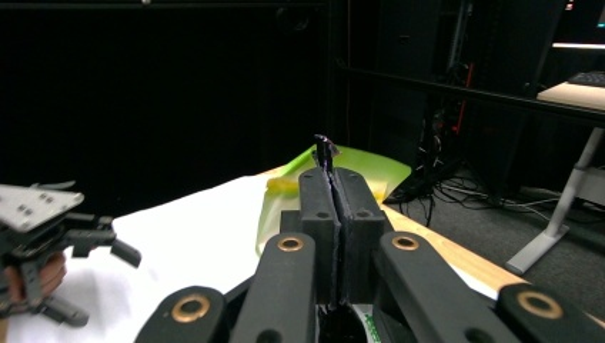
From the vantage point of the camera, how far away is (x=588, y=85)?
3.520 feet

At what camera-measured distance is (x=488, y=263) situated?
472 millimetres

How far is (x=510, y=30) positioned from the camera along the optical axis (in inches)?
57.77

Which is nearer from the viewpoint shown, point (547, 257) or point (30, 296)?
point (30, 296)

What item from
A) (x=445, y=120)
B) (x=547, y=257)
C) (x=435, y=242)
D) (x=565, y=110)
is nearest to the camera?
(x=435, y=242)

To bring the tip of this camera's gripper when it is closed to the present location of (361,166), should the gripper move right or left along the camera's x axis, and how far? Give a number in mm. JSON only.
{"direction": "right", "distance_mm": 52}

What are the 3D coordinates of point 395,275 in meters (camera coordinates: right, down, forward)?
(0.019, 0.021, 0.062)

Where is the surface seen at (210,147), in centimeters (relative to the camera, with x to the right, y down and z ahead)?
(-40.9, -10.4, 138.9)

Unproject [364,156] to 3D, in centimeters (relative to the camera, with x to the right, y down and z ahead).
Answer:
(6.4, -1.5, 31.9)

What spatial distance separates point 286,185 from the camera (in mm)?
298

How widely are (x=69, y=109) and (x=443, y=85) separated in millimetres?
1266

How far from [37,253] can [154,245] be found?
0.507 feet

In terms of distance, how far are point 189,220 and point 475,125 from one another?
1768mm

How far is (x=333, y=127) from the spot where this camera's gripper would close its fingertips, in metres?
1.556

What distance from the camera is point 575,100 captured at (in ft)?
2.975

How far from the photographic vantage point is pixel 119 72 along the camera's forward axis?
1066 mm

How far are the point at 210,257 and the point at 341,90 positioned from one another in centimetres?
128.0

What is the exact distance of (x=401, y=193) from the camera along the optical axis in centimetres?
171.2

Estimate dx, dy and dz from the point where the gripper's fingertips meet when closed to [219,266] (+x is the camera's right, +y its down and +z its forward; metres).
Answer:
(-0.128, 0.131, 0.335)

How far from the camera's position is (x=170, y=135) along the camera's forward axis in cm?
125.3

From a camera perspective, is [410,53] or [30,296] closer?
[30,296]

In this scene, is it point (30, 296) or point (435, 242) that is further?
point (435, 242)

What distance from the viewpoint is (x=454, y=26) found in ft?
5.816

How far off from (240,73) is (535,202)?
1.679 metres

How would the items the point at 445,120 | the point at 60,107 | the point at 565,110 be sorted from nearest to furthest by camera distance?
the point at 565,110
the point at 60,107
the point at 445,120

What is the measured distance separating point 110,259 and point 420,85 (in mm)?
1092

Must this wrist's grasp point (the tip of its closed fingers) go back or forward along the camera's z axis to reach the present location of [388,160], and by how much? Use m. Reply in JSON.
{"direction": "forward", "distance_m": 0.218}
